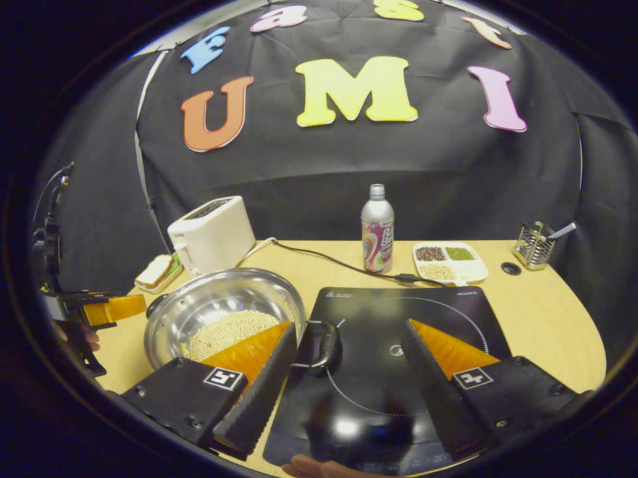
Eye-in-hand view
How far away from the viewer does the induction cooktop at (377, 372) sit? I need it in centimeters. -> 18.5 centimeters.
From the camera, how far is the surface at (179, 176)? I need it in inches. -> 26.7 inches.
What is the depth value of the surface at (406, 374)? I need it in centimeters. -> 17.3 centimeters.
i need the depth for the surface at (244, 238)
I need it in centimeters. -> 56.5 centimeters.
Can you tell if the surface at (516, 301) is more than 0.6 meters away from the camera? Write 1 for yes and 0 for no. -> 0
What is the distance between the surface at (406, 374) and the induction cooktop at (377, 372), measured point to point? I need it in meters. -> 0.032 meters.
